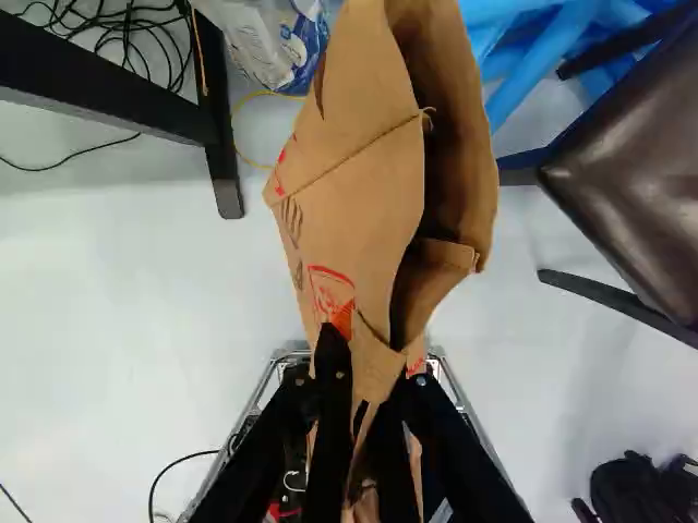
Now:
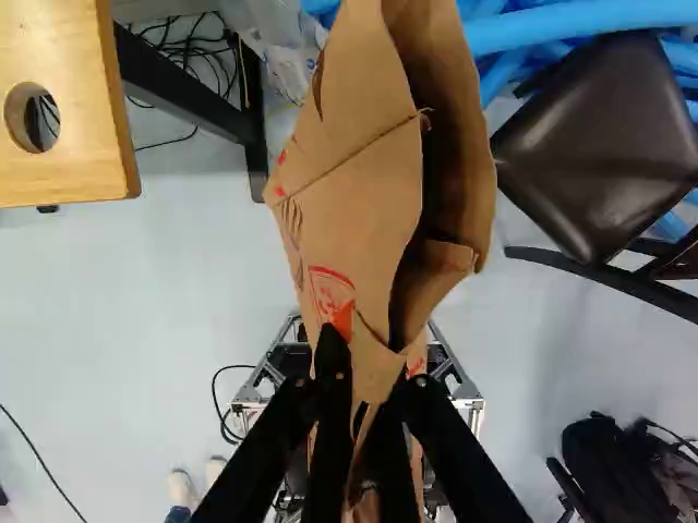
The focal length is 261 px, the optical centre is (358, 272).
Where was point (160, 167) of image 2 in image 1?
[103, 175]
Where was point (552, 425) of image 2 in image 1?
[580, 468]
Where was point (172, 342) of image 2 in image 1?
[135, 383]
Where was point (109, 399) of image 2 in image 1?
[72, 442]
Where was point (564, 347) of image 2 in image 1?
[600, 383]
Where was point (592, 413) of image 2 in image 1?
[627, 452]
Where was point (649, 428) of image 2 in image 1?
[686, 466]
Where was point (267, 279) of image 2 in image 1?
[244, 310]
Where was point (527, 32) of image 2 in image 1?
out of view
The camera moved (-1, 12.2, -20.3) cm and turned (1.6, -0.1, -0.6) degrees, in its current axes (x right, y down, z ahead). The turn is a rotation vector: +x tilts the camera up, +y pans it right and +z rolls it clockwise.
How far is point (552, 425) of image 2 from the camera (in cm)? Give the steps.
In image 1: (580, 468)
Lens distortion: too large to triangulate
Depth ≈ 124.6 cm
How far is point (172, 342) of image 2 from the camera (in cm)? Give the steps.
In image 1: (135, 383)
Lens distortion: small
Corrected for the turn = (135, 383) rotated by (-1.6, 0.1, 0.6) degrees = (132, 389)
Shift in y = 389 - 342 = 47 px
Pixels from centre = 389 - 272 = 117 px
Depth = (focal length · move down - pixels from centre · move ahead) / shift = (261 · 12.2 - 117 · (-20.3)) / 47 = (3184.2 - (-2375.1)) / 47 = 5559.3 / 47 = 118.3 cm
